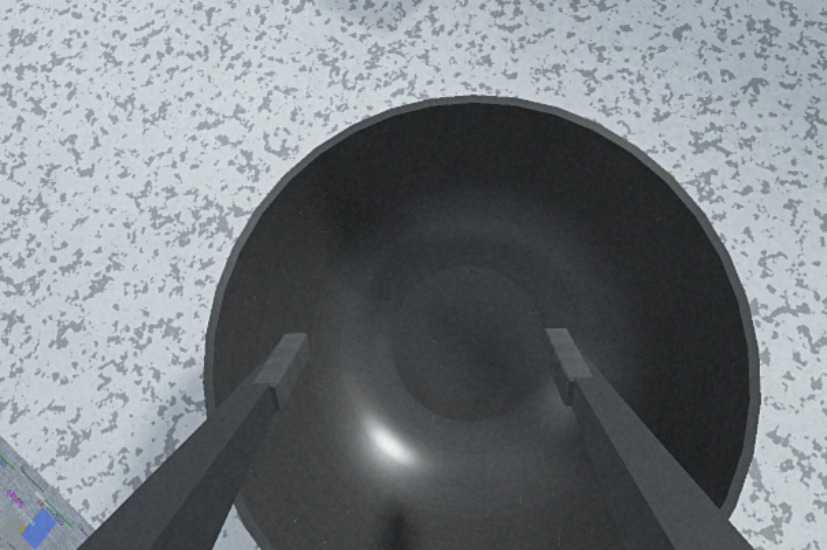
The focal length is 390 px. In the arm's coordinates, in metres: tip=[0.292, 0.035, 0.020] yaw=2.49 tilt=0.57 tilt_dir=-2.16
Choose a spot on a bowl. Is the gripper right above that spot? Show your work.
Bowl: pixel (449, 346)
Spot straight below the gripper: (438, 340)
Gap right in the image ~ 0.005 m
Gap up in the image ~ -0.003 m
Image right, in the arm's axes = (cos(yaw), sin(yaw)) = (cos(2.49), sin(2.49)) = (-0.795, 0.606)
Image up, in the arm's axes = (-sin(yaw), cos(yaw)) = (-0.606, -0.795)
Move = gap right * image right + gap up * image up = 0.005 * (-0.795, 0.606) + (-0.003) * (-0.606, -0.795) = (-0.002, 0.005) m
Goal = tip + move = (0.292, 0.035) + (-0.002, 0.005) = (0.290, 0.040) m
Length of the move = sqrt((-0.002)**2 + 0.005**2) = 0.005 m
Lined up (within 0.02 m)? 0.005 < 0.02, so yes
